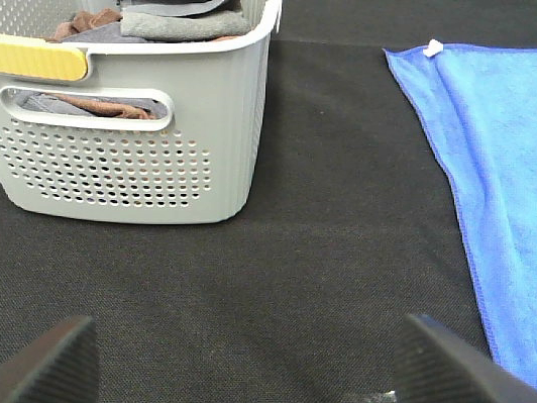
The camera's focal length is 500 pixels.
the basket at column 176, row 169 horizontal side vs hand - left
